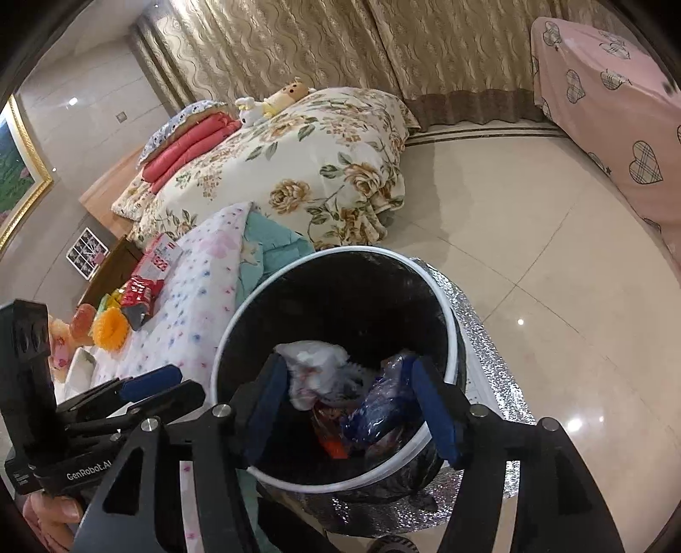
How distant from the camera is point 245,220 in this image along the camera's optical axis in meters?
0.406

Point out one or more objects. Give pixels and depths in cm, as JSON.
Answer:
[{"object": "blue wrapper", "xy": [375, 409], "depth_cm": 21.8}, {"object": "red-and-white box", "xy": [160, 255], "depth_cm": 33.1}, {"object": "silver foil mat", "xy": [494, 368], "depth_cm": 35.3}, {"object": "black bin", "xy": [238, 328], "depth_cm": 23.7}]

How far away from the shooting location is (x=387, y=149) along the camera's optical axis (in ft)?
2.449

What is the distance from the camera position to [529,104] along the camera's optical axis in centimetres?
109.0

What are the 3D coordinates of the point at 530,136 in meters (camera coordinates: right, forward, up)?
(1.113, 1.071, 0.936)

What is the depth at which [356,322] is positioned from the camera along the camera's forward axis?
0.928 ft

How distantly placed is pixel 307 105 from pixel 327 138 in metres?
0.303

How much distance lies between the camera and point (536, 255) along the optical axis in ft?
2.159

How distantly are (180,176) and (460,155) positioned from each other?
1409 millimetres

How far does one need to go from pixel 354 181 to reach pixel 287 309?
557mm

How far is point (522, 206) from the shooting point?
796mm

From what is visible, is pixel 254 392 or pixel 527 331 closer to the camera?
pixel 254 392

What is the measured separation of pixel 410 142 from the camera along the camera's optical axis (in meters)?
1.408

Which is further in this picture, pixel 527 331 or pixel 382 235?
pixel 382 235

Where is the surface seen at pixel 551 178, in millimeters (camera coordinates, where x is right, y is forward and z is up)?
(931, 826, 516)

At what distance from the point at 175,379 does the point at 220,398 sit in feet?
0.136

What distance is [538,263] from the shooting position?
2.103 feet

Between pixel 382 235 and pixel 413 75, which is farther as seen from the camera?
pixel 413 75
